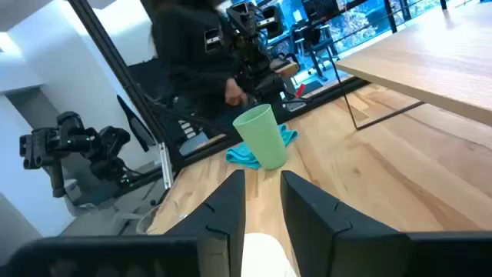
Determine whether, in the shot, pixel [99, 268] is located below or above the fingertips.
In the shot, pixel [99, 268] is below the fingertips.
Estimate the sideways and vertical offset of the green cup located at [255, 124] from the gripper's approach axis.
Move 0.008 m to the right and 0.087 m down.
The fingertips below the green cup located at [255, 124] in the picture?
Yes.
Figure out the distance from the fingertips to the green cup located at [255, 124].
Close to 0.372 m.
